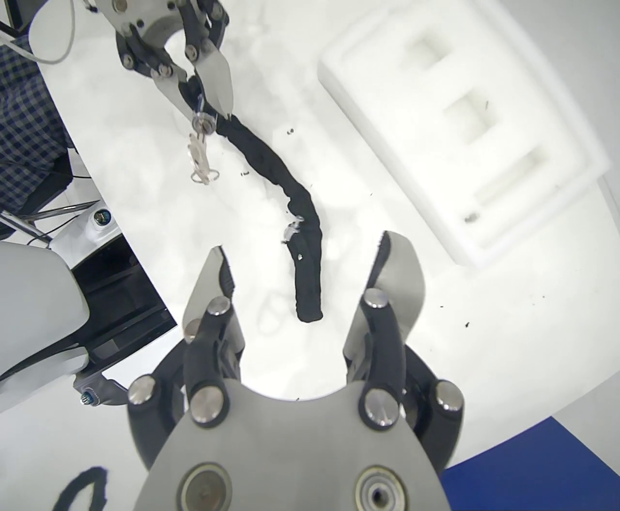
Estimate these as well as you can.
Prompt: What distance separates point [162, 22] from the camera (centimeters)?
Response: 15.5 centimeters or so.

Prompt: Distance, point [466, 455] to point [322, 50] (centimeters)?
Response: I'd say 61.3 centimeters.

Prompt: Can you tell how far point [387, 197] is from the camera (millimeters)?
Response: Depth: 298 millimeters.

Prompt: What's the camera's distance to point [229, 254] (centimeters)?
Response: 32.9 centimeters.

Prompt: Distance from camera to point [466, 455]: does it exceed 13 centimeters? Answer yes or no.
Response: yes

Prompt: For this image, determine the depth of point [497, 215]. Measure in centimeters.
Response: Maybe 25.5 centimeters.

